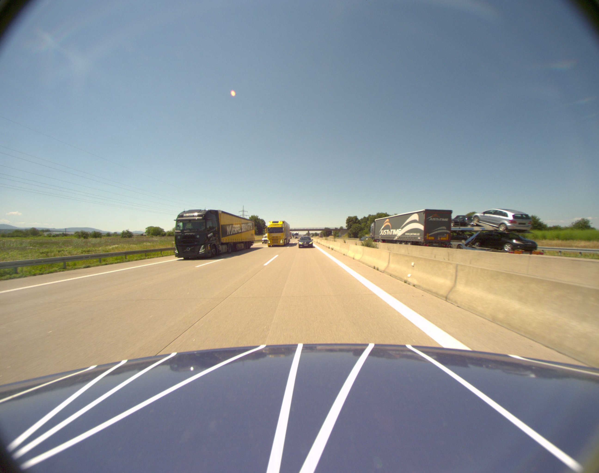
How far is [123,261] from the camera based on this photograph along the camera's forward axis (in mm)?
15358

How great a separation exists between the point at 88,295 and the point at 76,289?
4.75ft

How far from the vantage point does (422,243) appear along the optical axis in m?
20.3

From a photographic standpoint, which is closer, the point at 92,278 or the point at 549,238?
the point at 92,278

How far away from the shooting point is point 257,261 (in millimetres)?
13855

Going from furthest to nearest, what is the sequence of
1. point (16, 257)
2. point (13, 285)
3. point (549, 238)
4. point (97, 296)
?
point (16, 257)
point (549, 238)
point (13, 285)
point (97, 296)

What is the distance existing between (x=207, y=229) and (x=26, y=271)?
992cm

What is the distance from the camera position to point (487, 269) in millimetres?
6304

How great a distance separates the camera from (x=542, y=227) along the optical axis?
1448 cm

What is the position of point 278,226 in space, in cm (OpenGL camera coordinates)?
(-325, 179, -3099)

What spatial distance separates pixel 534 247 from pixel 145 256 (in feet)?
97.9

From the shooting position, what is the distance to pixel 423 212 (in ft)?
66.1

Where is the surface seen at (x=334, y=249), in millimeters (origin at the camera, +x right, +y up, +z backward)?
(3392, -1076, -20898)

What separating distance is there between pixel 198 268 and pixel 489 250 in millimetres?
22623

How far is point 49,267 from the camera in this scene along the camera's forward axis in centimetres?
1318

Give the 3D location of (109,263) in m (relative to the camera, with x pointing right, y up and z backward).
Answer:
(-12.71, -1.66, -13.97)

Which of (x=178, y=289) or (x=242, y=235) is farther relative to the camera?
(x=242, y=235)

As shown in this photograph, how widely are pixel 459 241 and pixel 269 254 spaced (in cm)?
1636

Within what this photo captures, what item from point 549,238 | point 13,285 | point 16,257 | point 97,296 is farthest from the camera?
point 16,257

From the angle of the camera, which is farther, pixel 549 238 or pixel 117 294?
pixel 549 238

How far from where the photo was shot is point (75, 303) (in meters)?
5.76

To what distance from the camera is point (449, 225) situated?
1762 cm

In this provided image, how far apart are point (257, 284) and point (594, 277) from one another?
7922mm
